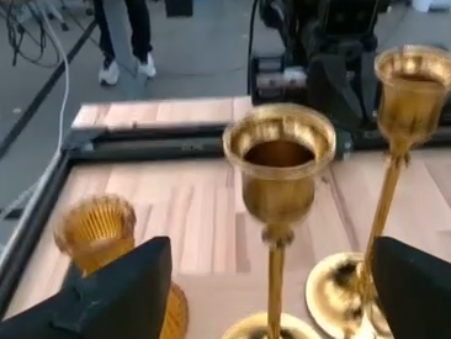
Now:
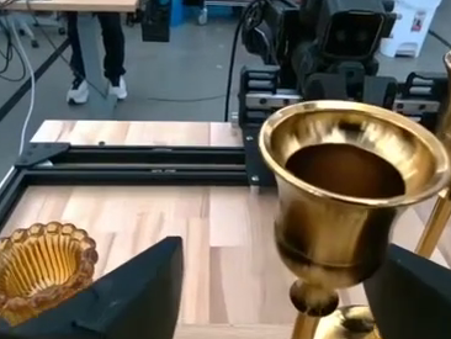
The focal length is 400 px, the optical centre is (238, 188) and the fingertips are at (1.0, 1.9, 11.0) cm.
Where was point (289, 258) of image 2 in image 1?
[253, 214]
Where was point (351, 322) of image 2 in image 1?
[339, 266]
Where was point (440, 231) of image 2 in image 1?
[397, 192]
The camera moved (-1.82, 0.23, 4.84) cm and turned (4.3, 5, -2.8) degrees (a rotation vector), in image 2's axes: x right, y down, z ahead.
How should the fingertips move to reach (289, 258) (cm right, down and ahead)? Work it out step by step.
Match in image 1: (253, 214)
Lens distortion: small
Corrected for the turn = (253, 214) rotated by (-4.3, -5, 2.8) degrees = (216, 244)
Shift in x = 216 - 289 = -73 px
Pixels from centre = 216 - 238 = -22 px
Depth = (focal length * move right - pixels from centre * move ahead) / shift = (400 * (-1.82) - (-22) * 4.84) / (-73) = (-728 - (-106.48)) / (-73) = -621.52 / (-73) = 8.5 cm
Right of the camera = (x - centre x) * depth / focal length = (289 - 238) * 8.5 / 400 = 1.1 cm
Down from the camera = (y - centre y) * depth / focal length = (258 - 188) * 8.5 / 400 = 1.5 cm
From the fingertips = (right, down, depth) - fingertips = (1.1, 1.5, 8.5) - (1.0, 1.9, 11.0) = (0.1, -0.4, -2.5) cm
Between the fingers? maybe
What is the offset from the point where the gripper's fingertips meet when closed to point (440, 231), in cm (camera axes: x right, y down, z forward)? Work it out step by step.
Match in image 1: (397, 192)
Lens distortion: small
Corrected for the turn = (397, 192) rotated by (-4.3, -5, 2.8) degrees = (357, 228)
Shift in x = 357 - 440 = -83 px
Pixels from centre = 357 - 238 = 119 px
Depth = (focal length * move right - pixels from centre * move ahead) / shift = (400 * (-1.82) - 119 * 4.84) / (-83) = (-728 - 575.96) / (-83) = -1303.96 / (-83) = 15.7 cm
Right of the camera = (x - centre x) * depth / focal length = (440 - 238) * 15.7 / 400 = 7.9 cm
Down from the camera = (y - centre y) * depth / focal length = (231 - 188) * 15.7 / 400 = 1.7 cm
From the fingertips = (right, down, depth) - fingertips = (7.9, 1.7, 15.7) - (1.0, 1.9, 11.0) = (6.9, -0.2, 4.7) cm
Between the fingers? no
